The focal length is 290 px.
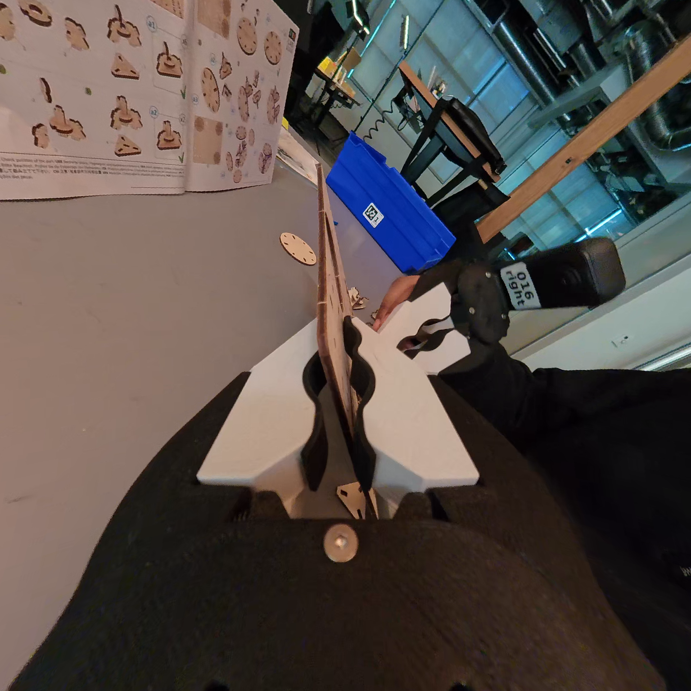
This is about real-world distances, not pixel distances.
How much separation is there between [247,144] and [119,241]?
0.215 meters

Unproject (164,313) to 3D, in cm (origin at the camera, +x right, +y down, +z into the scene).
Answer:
(-12.0, -2.1, 19.2)

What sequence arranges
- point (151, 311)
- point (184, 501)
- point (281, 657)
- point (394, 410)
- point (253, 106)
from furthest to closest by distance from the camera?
1. point (253, 106)
2. point (151, 311)
3. point (394, 410)
4. point (184, 501)
5. point (281, 657)

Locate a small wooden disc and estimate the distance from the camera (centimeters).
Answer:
(298, 248), 36.4 centimeters

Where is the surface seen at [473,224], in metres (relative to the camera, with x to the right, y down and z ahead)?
(1.105, -1.046, 2.511)

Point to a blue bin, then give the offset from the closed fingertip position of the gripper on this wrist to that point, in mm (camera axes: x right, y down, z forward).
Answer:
[389, 213], offset (88, -251, 429)

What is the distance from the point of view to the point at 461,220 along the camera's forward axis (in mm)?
2143

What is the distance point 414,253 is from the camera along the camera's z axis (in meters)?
0.585

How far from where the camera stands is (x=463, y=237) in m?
2.476

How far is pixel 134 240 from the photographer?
0.210 m

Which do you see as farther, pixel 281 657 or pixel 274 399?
pixel 274 399

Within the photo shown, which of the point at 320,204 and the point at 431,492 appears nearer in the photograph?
the point at 431,492

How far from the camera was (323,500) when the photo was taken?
0.622ft

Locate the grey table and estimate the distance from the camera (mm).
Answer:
[131,299], 183 mm

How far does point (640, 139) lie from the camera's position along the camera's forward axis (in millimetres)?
3124

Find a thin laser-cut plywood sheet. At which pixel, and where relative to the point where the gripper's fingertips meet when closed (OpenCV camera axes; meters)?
(329, 284), offset (-0.006, -0.008, -0.046)

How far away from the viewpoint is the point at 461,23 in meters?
4.898

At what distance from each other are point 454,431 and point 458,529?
0.088ft

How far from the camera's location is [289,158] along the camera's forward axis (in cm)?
53.4

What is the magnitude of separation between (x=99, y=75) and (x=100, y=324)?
161 millimetres

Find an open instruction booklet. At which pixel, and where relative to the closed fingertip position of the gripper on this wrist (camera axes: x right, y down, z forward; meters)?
[142, 93], offset (-0.146, -0.167, 0.056)

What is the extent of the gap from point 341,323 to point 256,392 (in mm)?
59
